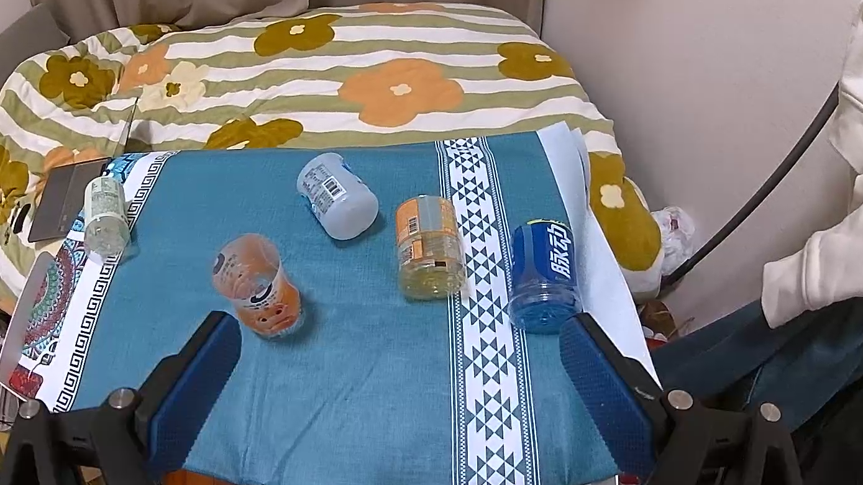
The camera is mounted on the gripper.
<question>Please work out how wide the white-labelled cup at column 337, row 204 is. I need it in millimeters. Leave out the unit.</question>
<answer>58</answer>
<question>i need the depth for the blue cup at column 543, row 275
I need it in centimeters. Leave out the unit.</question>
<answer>29.9</answer>
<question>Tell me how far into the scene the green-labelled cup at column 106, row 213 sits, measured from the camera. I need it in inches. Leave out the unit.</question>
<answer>14.0</answer>
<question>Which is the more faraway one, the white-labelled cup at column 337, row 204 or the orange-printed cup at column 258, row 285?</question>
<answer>white-labelled cup</answer>
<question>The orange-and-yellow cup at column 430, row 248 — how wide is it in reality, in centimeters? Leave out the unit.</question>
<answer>5.7</answer>
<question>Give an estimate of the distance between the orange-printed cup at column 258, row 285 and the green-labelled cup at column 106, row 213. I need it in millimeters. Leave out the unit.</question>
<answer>256</answer>
